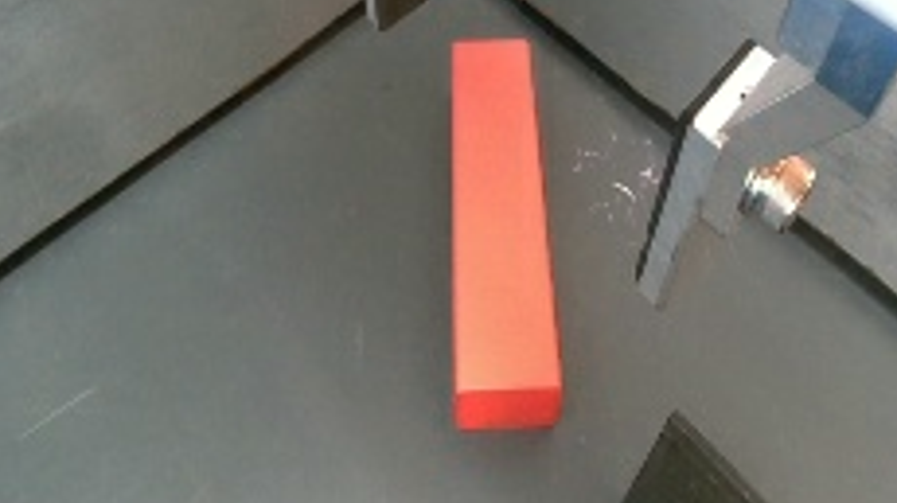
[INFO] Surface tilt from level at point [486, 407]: 84 deg
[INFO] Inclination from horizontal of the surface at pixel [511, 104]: 1 deg
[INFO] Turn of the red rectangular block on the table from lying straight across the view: 90 deg
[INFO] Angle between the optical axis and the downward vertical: 36 deg
